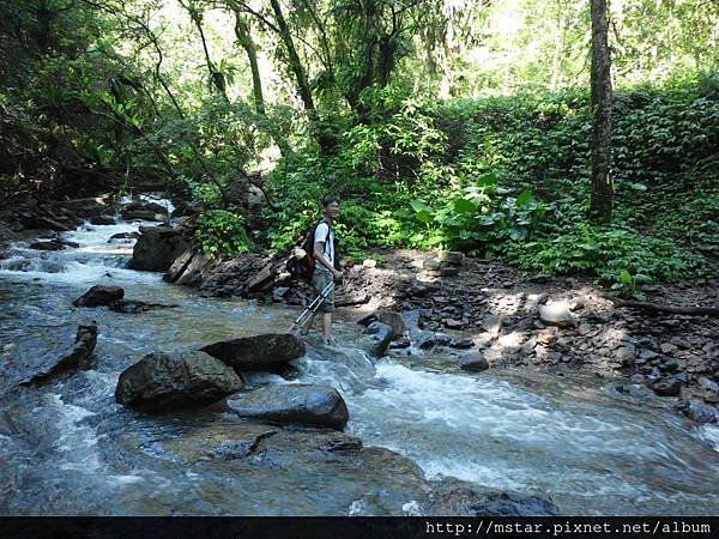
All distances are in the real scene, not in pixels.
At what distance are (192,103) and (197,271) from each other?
13493 mm

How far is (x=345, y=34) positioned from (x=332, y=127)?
3.30 meters

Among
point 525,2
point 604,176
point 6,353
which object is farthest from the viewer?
point 525,2

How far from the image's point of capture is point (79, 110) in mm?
17953

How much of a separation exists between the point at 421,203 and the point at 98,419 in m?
9.52

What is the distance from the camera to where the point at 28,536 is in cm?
290

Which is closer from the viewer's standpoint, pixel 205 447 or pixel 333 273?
pixel 205 447

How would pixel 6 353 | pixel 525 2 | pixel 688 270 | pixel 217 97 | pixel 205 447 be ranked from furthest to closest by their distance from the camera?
1. pixel 525 2
2. pixel 217 97
3. pixel 688 270
4. pixel 6 353
5. pixel 205 447

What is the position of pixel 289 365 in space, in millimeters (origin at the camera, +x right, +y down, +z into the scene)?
(-931, 1281, 6156)

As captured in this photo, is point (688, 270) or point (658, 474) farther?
point (688, 270)

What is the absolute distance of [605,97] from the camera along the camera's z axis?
10.0 m

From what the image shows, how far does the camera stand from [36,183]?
1703 cm

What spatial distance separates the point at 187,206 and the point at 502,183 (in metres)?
11.7

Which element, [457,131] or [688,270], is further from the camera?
[457,131]

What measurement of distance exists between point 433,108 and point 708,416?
1219cm

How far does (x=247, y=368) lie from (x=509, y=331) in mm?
4648

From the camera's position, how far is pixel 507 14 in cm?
3297

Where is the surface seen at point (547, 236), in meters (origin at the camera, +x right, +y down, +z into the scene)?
(4.25, -0.75, 10.49)

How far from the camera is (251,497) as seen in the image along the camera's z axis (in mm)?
3389

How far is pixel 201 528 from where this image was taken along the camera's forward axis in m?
3.03

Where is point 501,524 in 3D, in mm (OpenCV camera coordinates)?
(980, 1758, 3199)

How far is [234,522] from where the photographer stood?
3.10 metres

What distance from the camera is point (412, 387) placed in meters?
6.24
